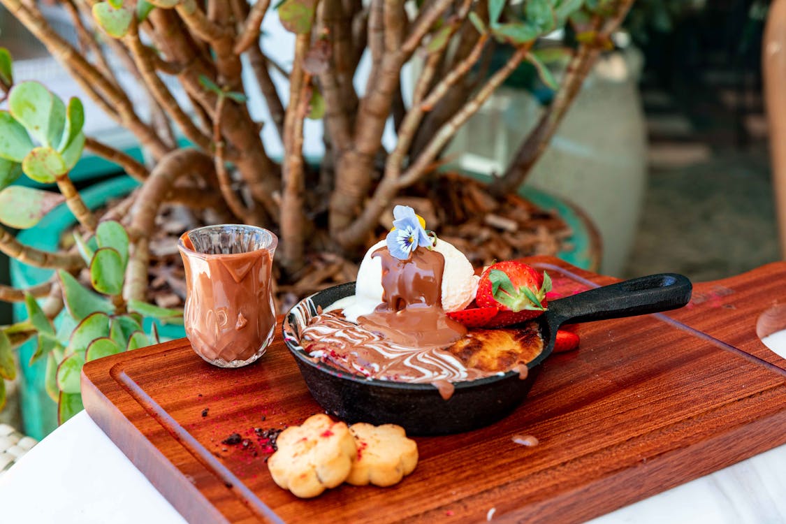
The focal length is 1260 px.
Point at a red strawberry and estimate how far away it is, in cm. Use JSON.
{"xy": [514, 290], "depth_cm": 76.4}
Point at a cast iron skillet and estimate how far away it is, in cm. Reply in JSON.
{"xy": [469, 393], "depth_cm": 70.1}
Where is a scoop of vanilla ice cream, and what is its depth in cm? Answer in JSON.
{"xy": [451, 282], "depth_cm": 77.5}
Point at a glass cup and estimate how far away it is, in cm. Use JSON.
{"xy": [230, 291], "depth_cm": 77.4}
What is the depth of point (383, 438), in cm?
69.3
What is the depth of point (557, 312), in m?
0.787
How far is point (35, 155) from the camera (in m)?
0.905
